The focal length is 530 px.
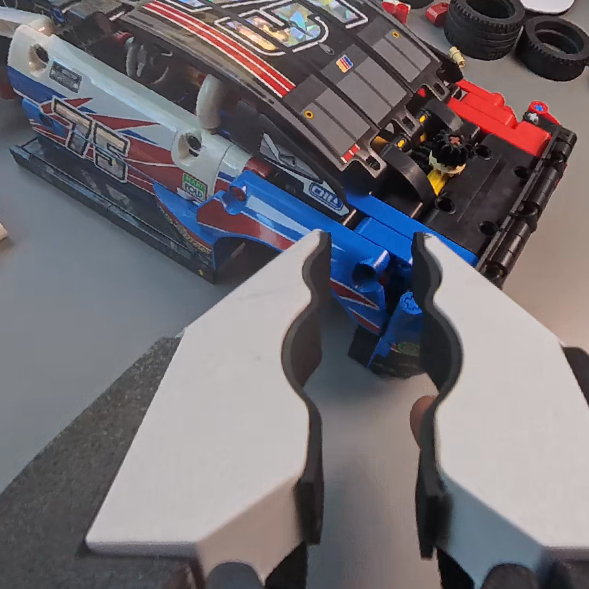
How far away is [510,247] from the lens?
16.3cm

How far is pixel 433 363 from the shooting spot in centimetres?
10.4

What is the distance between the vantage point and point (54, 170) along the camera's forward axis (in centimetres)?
22.1

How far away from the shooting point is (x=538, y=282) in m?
0.21

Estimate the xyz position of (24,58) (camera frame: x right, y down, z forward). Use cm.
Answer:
(-8.8, -8.1, 19.9)

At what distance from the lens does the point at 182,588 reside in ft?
0.21

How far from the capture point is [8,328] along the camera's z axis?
0.635 ft

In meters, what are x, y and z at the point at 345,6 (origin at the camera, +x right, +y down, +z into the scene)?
(0.020, -0.101, 0.185)

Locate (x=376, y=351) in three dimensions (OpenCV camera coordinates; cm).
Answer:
(3.0, 1.9, 17.6)

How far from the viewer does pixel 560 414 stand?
75 mm

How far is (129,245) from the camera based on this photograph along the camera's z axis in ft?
0.70

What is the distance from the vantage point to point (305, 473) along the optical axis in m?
0.07
